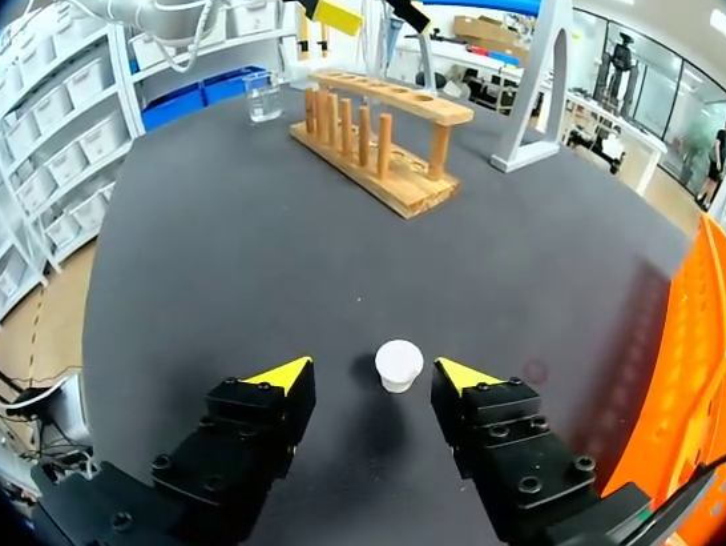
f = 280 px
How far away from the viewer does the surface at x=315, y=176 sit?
about 27.4 cm
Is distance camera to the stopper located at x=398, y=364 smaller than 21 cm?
yep
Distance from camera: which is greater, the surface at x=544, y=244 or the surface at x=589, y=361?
the surface at x=544, y=244
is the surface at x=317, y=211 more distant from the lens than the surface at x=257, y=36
nope
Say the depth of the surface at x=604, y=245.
about 20.1 cm
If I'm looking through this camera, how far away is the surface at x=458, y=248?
about 20.3 cm
